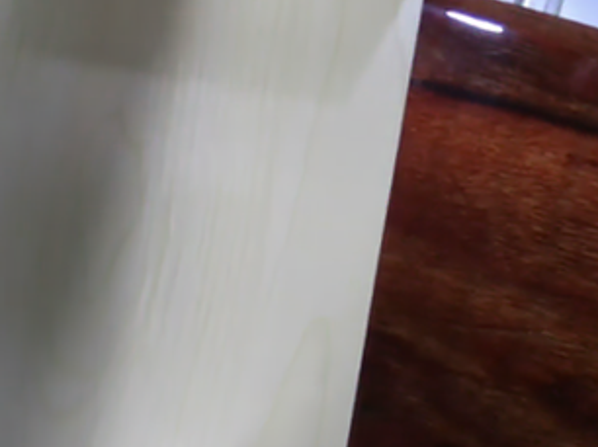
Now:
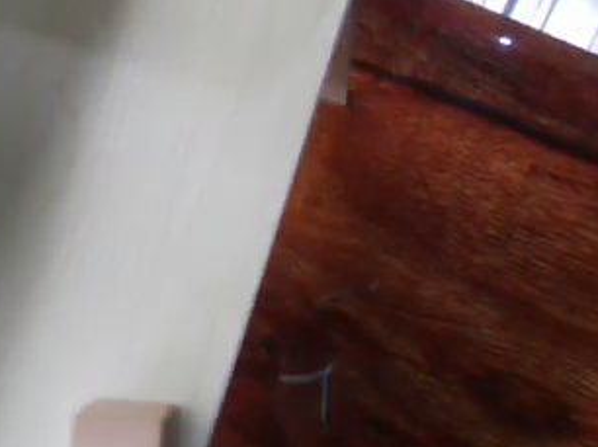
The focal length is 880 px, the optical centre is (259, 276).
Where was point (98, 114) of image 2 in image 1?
[166, 141]
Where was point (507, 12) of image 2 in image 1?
[519, 1]
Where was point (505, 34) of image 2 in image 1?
[520, 23]
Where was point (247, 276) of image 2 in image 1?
[358, 299]
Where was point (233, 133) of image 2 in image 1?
[320, 143]
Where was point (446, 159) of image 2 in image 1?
[479, 160]
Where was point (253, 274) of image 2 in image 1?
[365, 296]
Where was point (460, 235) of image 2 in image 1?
[505, 237]
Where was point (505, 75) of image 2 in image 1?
[526, 65]
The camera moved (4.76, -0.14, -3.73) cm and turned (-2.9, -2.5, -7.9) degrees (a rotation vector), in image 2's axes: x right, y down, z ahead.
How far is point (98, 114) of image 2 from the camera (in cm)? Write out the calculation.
In image 1: (166, 141)
Lens distortion: small
Corrected for the turn = (166, 141) rotated by (2.9, 2.5, 7.9) degrees = (226, 87)
Parallax in x = 226 - 98 = 128 px
Pixels from centre = 226 - 259 = -33 px
Depth = (focal length × move right - pixels from centre × move ahead) / parallax = (880 × 4.76 - (-33) × (-3.73)) / 128 = (4188.8 - 123.09) / 128 = 4065.71 / 128 = 31.8 cm
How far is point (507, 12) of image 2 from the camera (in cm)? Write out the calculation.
In image 1: (519, 1)
Lens distortion: small
Corrected for the turn = (519, 1) rotated by (2.9, 2.5, 7.9) degrees = (606, -11)
Parallax in x = 606 - 507 = 99 px
Pixels from centre = 606 - 259 = 347 px
Depth = (focal length × move right - pixels from centre × move ahead) / parallax = (880 × 4.76 - 347 × (-3.73)) / 99 = (4188.8 - (-1294.31)) / 99 = 5483.11 / 99 = 55.4 cm
